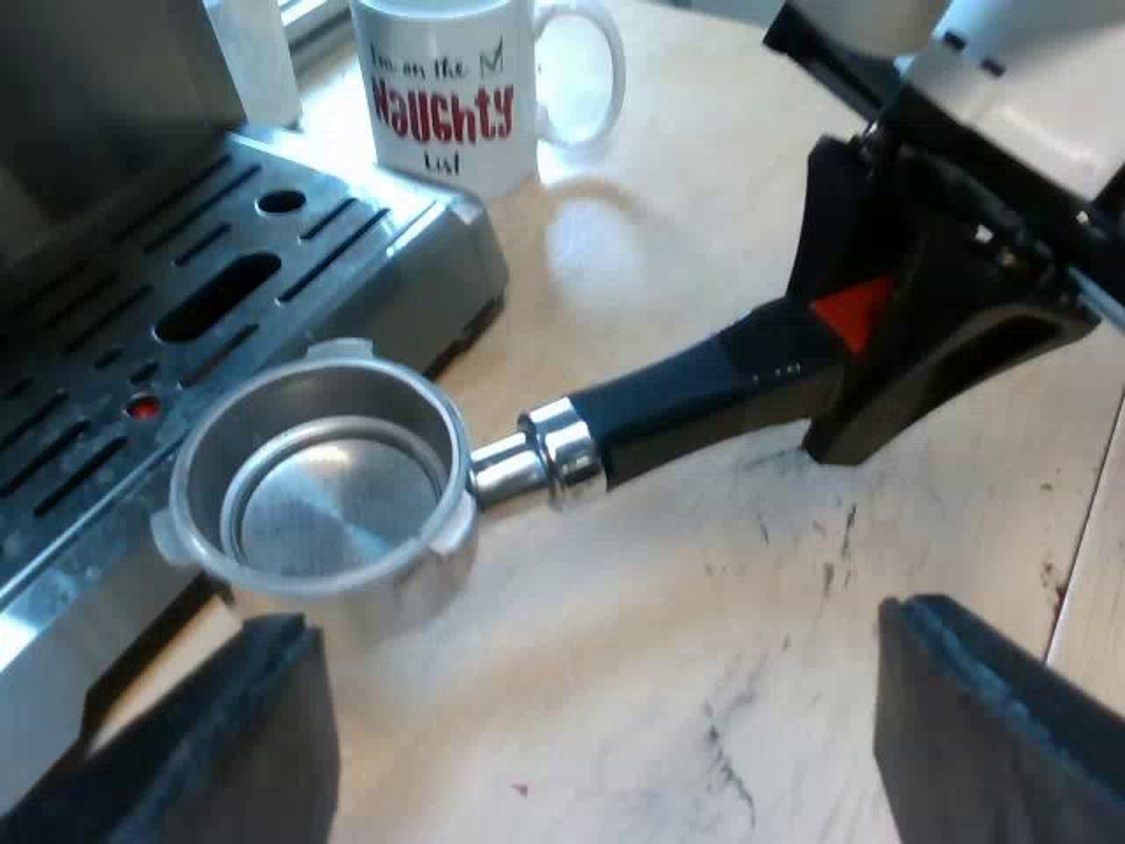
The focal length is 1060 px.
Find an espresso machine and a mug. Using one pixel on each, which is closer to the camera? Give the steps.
Espresso machine: at (211, 282), depth ≈ 38.4 cm
Mug: at (449, 88), depth ≈ 47.1 cm
Compare the depths: 38.4 < 47.1
Closer to the camera: espresso machine
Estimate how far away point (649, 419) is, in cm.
25.2
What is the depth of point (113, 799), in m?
0.08
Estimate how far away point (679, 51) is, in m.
0.63
